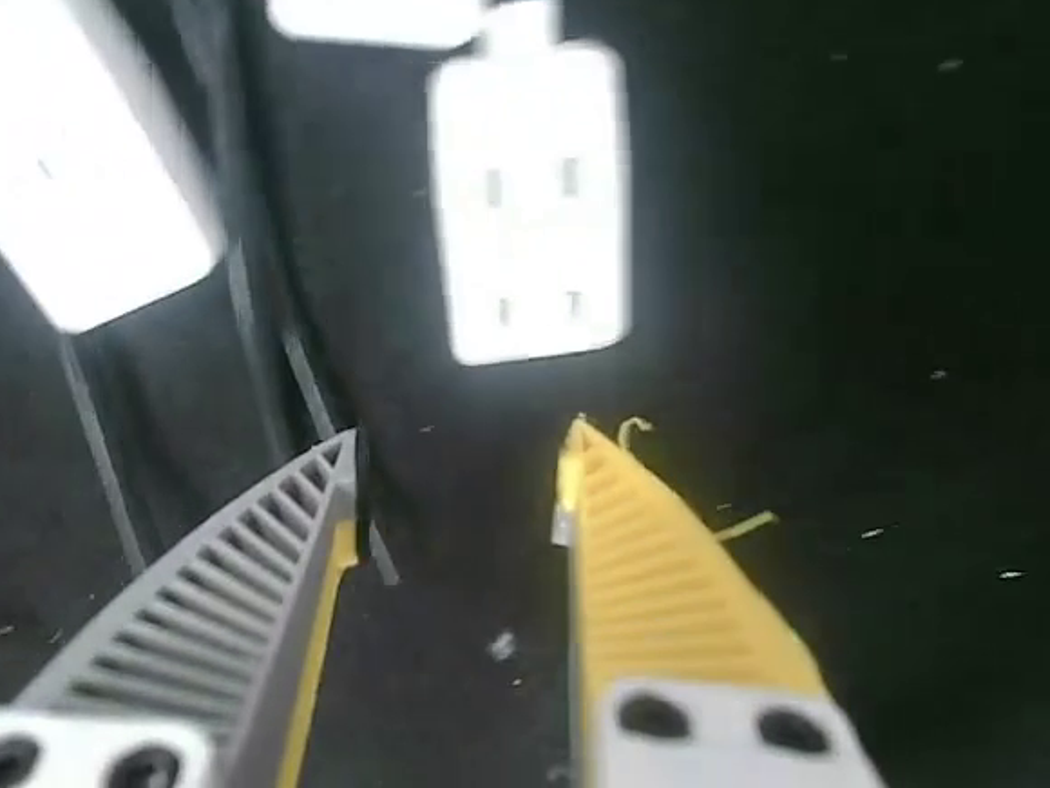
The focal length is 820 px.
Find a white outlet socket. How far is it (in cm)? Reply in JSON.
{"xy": [534, 209], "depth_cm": 14.4}
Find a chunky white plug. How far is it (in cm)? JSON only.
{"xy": [57, 156], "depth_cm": 12.4}
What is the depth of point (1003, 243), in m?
0.153
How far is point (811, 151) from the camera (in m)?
0.146
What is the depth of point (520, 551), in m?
0.182
